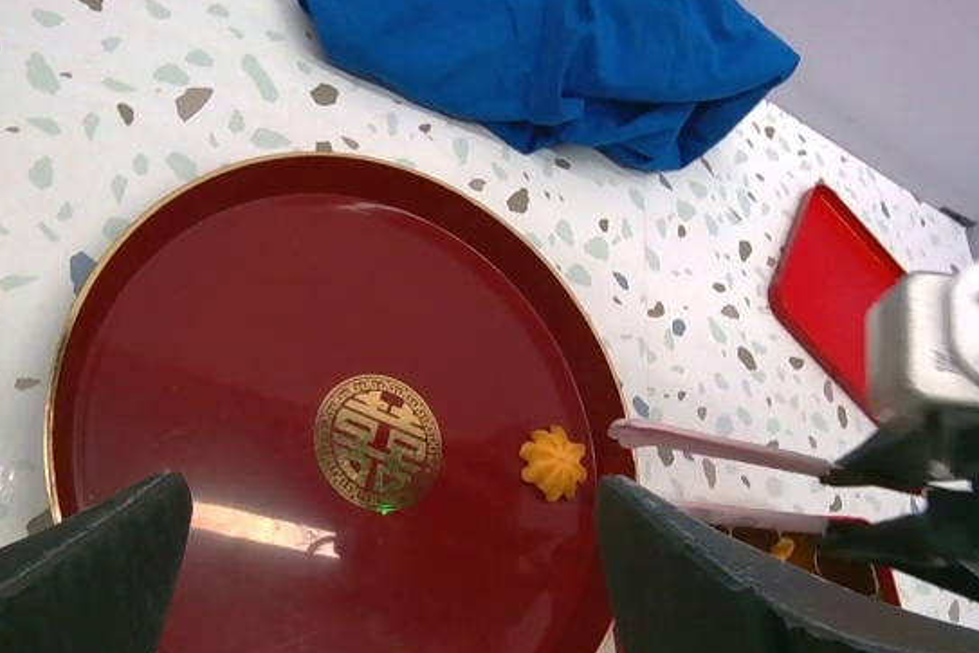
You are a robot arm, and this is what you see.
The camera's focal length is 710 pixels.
Operator: With x increasing rightward in the image, would sorting the list [the gold emblem, the flower-shaped cookie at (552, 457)] by descending x leave it unchanged?
Robot: no
Operator: When swapping the gold emblem and the flower-shaped cookie, which object travels toward the left of the frame: the gold emblem or the flower-shaped cookie?
Robot: the flower-shaped cookie
Operator: To turn away from the dark red plate at (320, 336), should the wrist camera pan right or left?
Robot: right
